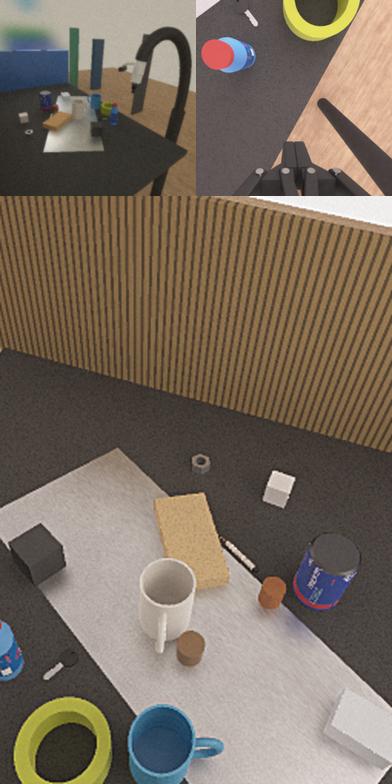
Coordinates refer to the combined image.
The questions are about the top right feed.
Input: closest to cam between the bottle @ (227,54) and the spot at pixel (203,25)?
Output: bottle @ (227,54)
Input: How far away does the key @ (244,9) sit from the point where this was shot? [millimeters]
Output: 269
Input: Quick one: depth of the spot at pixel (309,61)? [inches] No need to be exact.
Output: 12
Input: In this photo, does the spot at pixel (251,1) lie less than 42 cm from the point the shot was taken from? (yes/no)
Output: yes
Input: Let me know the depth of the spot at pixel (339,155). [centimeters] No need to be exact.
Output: 144
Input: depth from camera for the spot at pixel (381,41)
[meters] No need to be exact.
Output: 1.24
